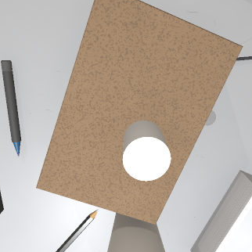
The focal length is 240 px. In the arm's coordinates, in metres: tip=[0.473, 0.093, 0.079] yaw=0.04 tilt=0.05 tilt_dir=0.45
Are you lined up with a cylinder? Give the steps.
Cylinder: pixel (145, 151)
Going straight down, the gripper lands at: (129, 116)
Error right in the picture ≈ 0.010 m
Error up in the picture ≈ -0.014 m
Picture right, in the arm's axes = (cos(yaw), sin(yaw)) = (cos(0.04), sin(0.04)) = (0.999, 0.040)
Picture up, in the arm's axes = (-sin(yaw), cos(yaw)) = (-0.040, 0.999)
Move = error right × picture right + error up × picture up = 0.010 × (0.999, 0.040) + (-0.014) × (-0.040, 0.999) = (0.011, -0.014) m
New position = tip + move = (0.473, 0.093) + (0.011, -0.014) = (0.484, 0.079) m
Length of the move = √(0.011² + (-0.014)²) = 0.018 m
Lined up (within 0.02 m)? 0.018 < 0.02, so yes
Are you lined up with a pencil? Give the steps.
Pencil: pixel (72, 237)
Going straight down, the gripper lands at: (129, 116)
Error right in the picture ≈ -0.073 m
Error up in the picture ≈ -0.174 m
Picture right, in the arm's axes = (cos(yaw), sin(yaw)) = (cos(0.04), sin(0.04)) = (0.999, 0.040)
Picture up, in the arm's axes = (-sin(yaw), cos(yaw)) = (-0.040, 0.999)
Move = error right × picture right + error up × picture up = -0.073 × (0.999, 0.040) + (-0.174) × (-0.040, 0.999) = (-0.066, -0.177) m
New position = tip + move = (0.473, 0.093) + (-0.066, -0.177) = (0.407, -0.084) m
Length of the move = √((-0.066)² + (-0.177)²) = 0.189 m
Lined up (within 0.02 m)? 0.189 ≥ 0.02, so no
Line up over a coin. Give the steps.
Coin: pixel (210, 119)
Going straight down, the gripper lands at: (129, 116)
Error right in the picture ≈ 0.093 m
Error up in the picture ≈ -0.021 m
Picture right, in the arm's axes = (cos(yaw), sin(yaw)) = (cos(0.04), sin(0.04)) = (0.999, 0.040)
Picture up, in the arm's axes = (-sin(yaw), cos(yaw)) = (-0.040, 0.999)
Move = error right × picture right + error up × picture up = 0.093 × (0.999, 0.040) + (-0.021) × (-0.040, 0.999) = (0.094, -0.017) m
New position = tip + move = (0.473, 0.093) + (0.094, -0.017) = (0.567, 0.076) m
Length of the move = √(0.094² + (-0.017)²) = 0.096 m
Lined up to begin with (within 0.02 m)? 0.096 ≥ 0.02, so no
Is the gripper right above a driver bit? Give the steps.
Driver bit: pixel (246, 58)
Going straight down, the gripper lands at: (129, 116)
Error right in the picture ≈ 0.125 m
Error up in the picture ≈ 0.046 m
Picture right, in the arm's axes = (cos(yaw), sin(yaw)) = (cos(0.04), sin(0.04)) = (0.999, 0.040)
Picture up, in the arm's axes = (-sin(yaw), cos(yaw)) = (-0.040, 0.999)
Move = error right × picture right + error up × picture up = 0.125 × (0.999, 0.040) + 0.046 × (-0.040, 0.999) = (0.123, 0.051) m
New position = tip + move = (0.473, 0.093) + (0.123, 0.051) = (0.596, 0.144) m
Length of the move = √(0.123² + 0.051²) = 0.133 m
Lined up (within 0.02 m)? 0.133 ≥ 0.02, so no
